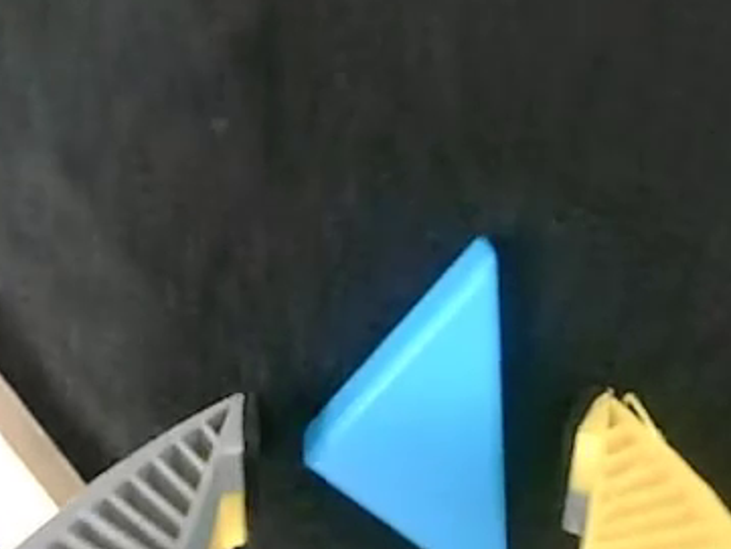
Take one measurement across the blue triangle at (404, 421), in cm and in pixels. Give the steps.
Real size ≈ 2.4 cm
Opposite edges: (309, 424), (503, 418)
Size in the image = √((503 − 309)² + (424 − 418)²) = 194 px
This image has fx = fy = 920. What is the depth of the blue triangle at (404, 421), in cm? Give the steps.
Depth = focal length × real size / size in the image = 920 × 2.4 / 194 = 11.4 cm
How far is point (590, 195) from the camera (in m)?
0.107
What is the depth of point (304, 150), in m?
0.105
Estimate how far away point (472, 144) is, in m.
0.105
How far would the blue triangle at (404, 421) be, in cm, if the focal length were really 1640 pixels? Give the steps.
Depth = focal length × real size / size in the image = 1640 × 2.4 / 194 = 20.3 cm
